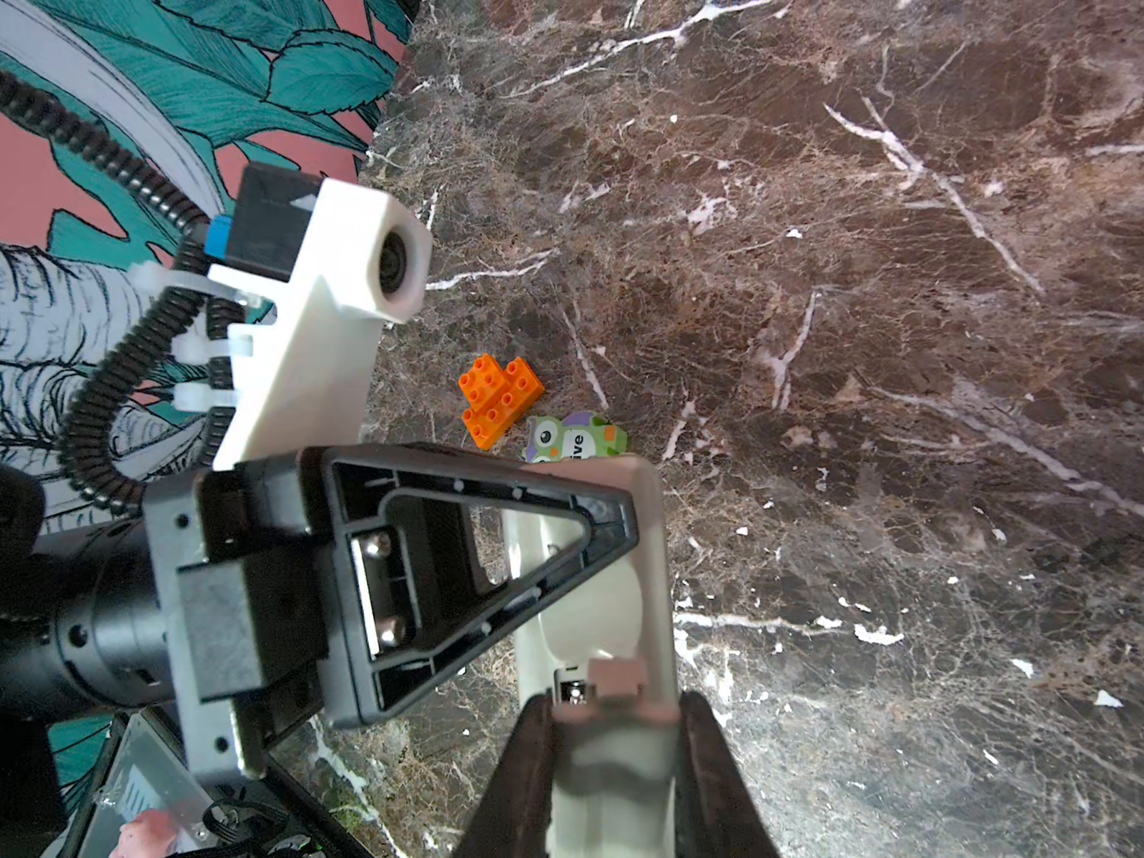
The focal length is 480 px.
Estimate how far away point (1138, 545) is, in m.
0.208
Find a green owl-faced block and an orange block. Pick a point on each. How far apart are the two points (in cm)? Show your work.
Green owl-faced block: pixel (584, 436), depth ≈ 31.0 cm
Orange block: pixel (503, 395), depth ≈ 35.1 cm
Offset across the image ≈ 6.8 cm
Depth offset = 35.1 - 31.0 = 4.1 cm
Straight-line distance = √(offset across the image² + depth offset²) = √(6.8² + 4.1²) = 7.9 cm
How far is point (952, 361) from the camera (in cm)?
25.1
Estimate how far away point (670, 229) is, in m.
0.339
